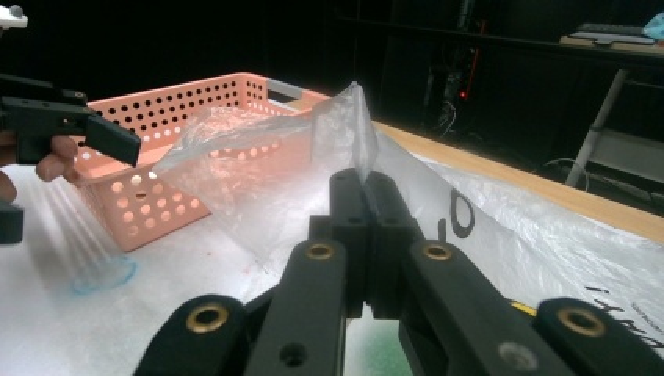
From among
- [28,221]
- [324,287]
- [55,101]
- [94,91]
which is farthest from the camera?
[94,91]

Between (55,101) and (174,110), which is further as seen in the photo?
(174,110)

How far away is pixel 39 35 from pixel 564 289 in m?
1.06

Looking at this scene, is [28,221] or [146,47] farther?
[146,47]

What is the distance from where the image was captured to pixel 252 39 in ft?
3.88

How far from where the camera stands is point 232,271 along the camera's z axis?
0.29 m

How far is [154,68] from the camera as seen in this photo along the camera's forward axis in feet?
3.17

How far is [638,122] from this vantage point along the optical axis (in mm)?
1283

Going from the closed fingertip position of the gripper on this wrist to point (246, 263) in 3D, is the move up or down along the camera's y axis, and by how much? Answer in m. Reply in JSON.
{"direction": "down", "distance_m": 0.060}

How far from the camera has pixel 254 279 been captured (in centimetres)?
28.1

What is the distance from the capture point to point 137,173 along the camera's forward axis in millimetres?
281

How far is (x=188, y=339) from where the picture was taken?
5.1 cm

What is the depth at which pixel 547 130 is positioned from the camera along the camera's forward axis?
5.105 ft

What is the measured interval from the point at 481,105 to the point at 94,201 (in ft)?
6.33

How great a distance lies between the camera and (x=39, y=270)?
0.29 metres

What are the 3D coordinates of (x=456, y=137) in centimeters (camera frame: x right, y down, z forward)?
(71.7, -29.1, 195.0)

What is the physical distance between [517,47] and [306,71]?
775 millimetres

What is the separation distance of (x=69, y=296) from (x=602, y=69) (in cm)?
172.3

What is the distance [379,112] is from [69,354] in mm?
1607

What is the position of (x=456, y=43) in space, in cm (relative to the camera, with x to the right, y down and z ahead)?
(38.8, -44.9, 105.1)

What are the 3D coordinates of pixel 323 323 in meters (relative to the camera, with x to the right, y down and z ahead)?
(-0.001, 0.021, 0.053)

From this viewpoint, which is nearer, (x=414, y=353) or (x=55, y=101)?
(x=414, y=353)

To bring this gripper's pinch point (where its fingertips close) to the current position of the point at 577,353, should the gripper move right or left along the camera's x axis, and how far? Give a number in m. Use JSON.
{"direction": "right", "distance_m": 0.027}

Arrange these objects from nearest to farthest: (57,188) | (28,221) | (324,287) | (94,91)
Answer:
1. (324,287)
2. (28,221)
3. (57,188)
4. (94,91)

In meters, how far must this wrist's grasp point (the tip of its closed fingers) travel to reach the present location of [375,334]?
0.15

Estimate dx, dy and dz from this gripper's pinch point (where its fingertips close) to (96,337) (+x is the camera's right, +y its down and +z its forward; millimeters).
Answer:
(-173, 98, 124)

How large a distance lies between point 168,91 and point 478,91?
177.0 cm
